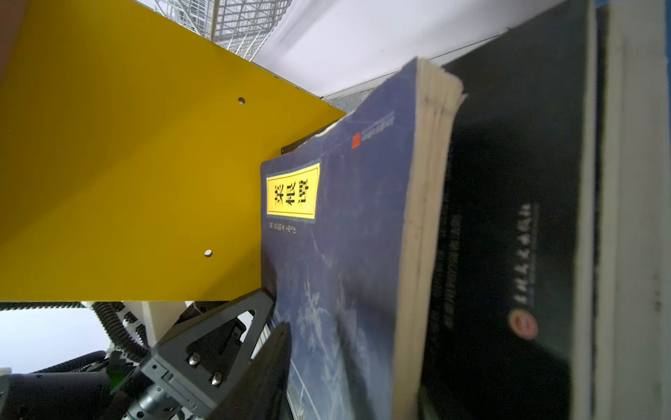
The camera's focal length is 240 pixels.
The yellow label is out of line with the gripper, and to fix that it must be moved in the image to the right.
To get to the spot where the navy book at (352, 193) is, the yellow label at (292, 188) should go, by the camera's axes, 3 centimeters right, 0 centimeters down and 6 centimeters back.
